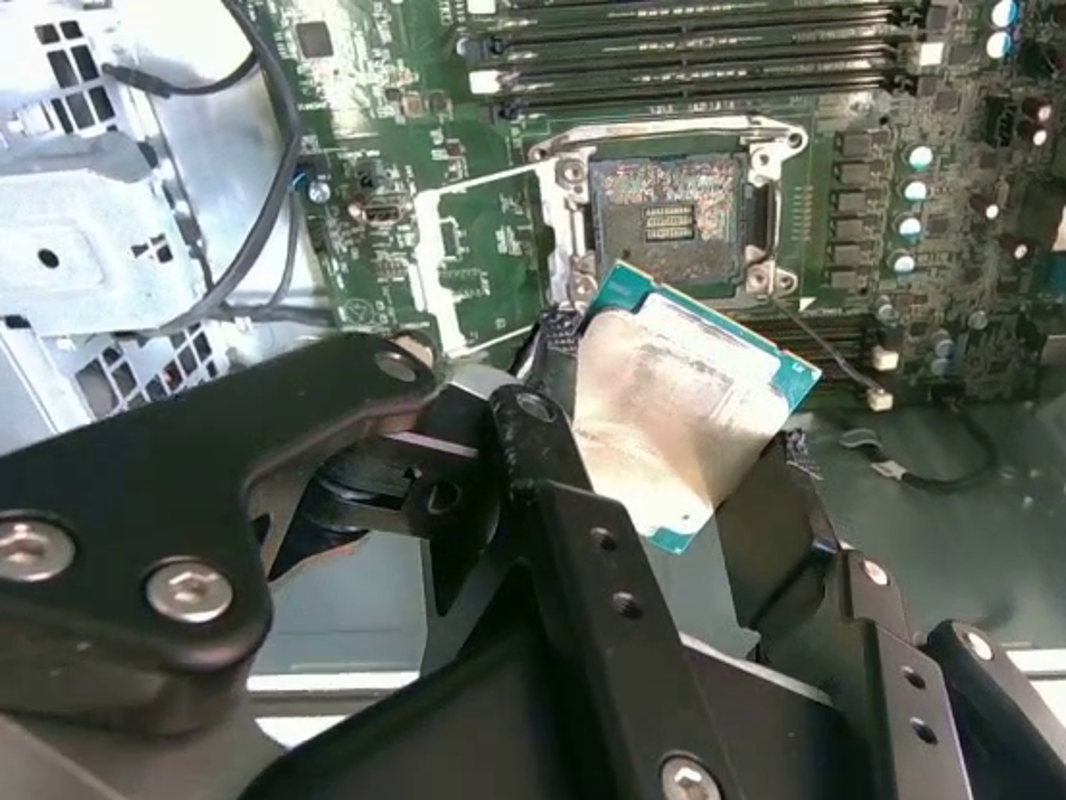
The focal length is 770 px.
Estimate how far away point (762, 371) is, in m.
0.141
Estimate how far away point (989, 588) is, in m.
0.256
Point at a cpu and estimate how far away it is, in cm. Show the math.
Position in the image: (675, 413)
Opposite edges: (577, 365), (751, 465)
Apparent span = √((751 - 577)² + (465 - 365)²) = 201 px
Real span ≈ 4.0 cm
Depth = focal length × real span / apparent span = 770 × 4.0 / 201 = 15.3 cm
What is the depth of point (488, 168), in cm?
28.8
